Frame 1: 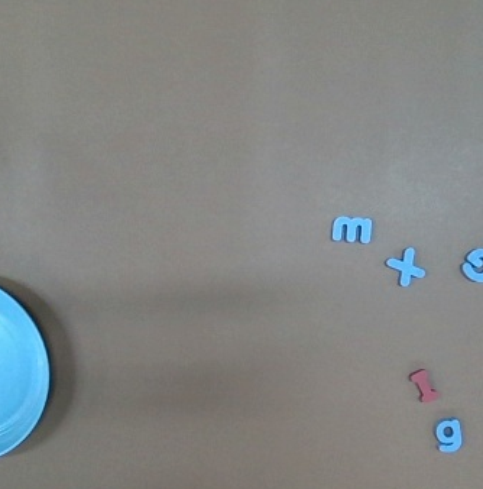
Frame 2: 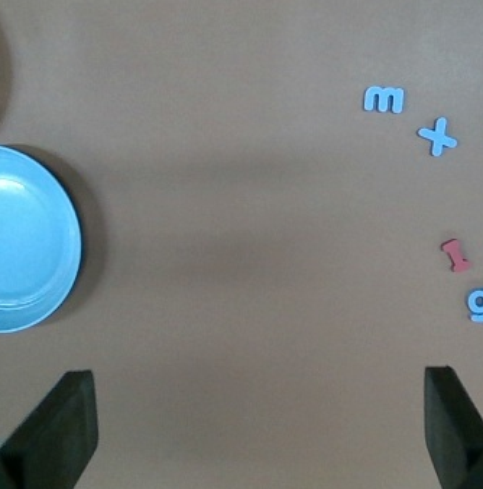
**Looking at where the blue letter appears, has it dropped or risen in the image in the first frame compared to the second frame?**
dropped

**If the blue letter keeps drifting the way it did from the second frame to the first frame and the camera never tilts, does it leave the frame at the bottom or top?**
bottom

